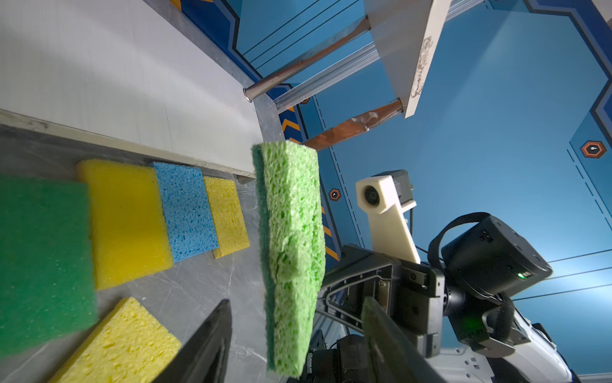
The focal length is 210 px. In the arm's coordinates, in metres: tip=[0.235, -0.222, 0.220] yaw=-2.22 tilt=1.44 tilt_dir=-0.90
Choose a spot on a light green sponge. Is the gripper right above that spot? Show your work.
Light green sponge: pixel (292, 240)
Where the gripper would land: (47, 365)
Gap right in the picture ~ -0.010 m (measured in the arm's xy plane; from this camera angle, the point appears right of the landing spot)
Gap up in the picture ~ 0.029 m
Picture right, in the arm's axes = (cos(yaw), sin(yaw)) = (cos(-2.22), sin(-2.22)) = (-0.605, -0.797)
Picture up, in the arm's axes = (-sin(yaw), cos(yaw)) = (0.797, -0.605)
Move = gap right * picture right + gap up * picture up = -0.010 * (-0.605, -0.797) + 0.029 * (0.797, -0.605) = (0.029, -0.010) m
New position = tip + move = (0.235, -0.222) + (0.029, -0.010) = (0.264, -0.232) m
Distance to move = sqrt(0.029**2 + (-0.010)**2) = 0.031 m
Lined up (within 0.02 m)? 0.031 >= 0.02, so no
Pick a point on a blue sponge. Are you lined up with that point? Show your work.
Blue sponge: pixel (192, 234)
Where the gripper would land: (47, 365)
Gap right in the picture ~ 0.056 m
Gap up in the picture ~ 0.139 m
Picture right, in the arm's axes = (cos(yaw), sin(yaw)) = (cos(-2.22), sin(-2.22)) = (-0.605, -0.797)
Picture up, in the arm's axes = (-sin(yaw), cos(yaw)) = (0.797, -0.605)
Move = gap right * picture right + gap up * picture up = 0.056 * (-0.605, -0.797) + 0.139 * (0.797, -0.605) = (0.077, -0.129) m
New position = tip + move = (0.235, -0.222) + (0.077, -0.129) = (0.312, -0.351) m
Distance to move = sqrt(0.077**2 + (-0.129)**2) = 0.150 m
Lined up (within 0.02 m)? 0.150 >= 0.02, so no
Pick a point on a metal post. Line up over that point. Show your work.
Metal post: pixel (349, 35)
Where the gripper would land: (47, 365)
Gap right in the picture ~ 0.020 m
Gap up in the picture ~ 0.419 m
Picture right, in the arm's axes = (cos(yaw), sin(yaw)) = (cos(-2.22), sin(-2.22)) = (-0.605, -0.797)
Picture up, in the arm's axes = (-sin(yaw), cos(yaw)) = (0.797, -0.605)
Move = gap right * picture right + gap up * picture up = 0.020 * (-0.605, -0.797) + 0.419 * (0.797, -0.605) = (0.322, -0.269) m
New position = tip + move = (0.235, -0.222) + (0.322, -0.269) = (0.557, -0.491) m
Distance to move = sqrt(0.322**2 + (-0.269)**2) = 0.420 m
Lined up before the move (within 0.02 m)? 0.420 >= 0.02, so no
